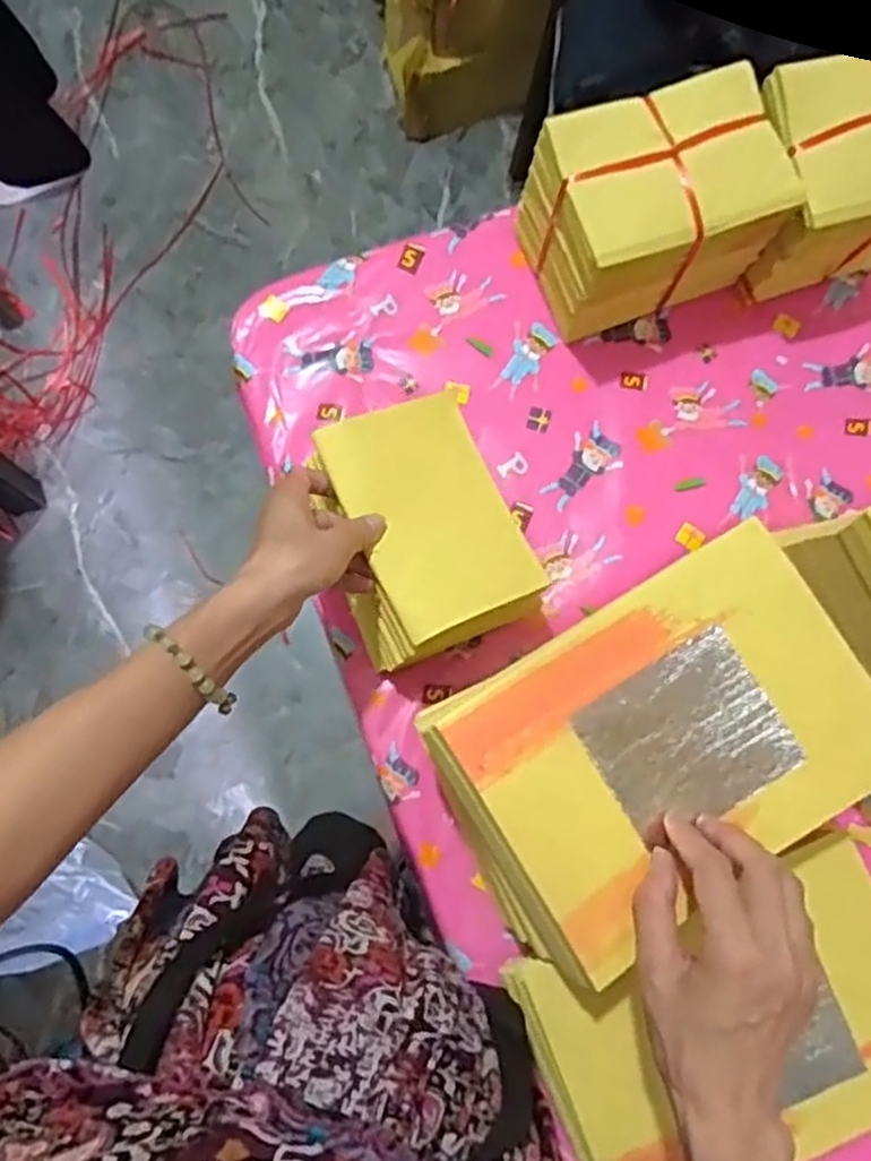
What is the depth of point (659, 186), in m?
0.596
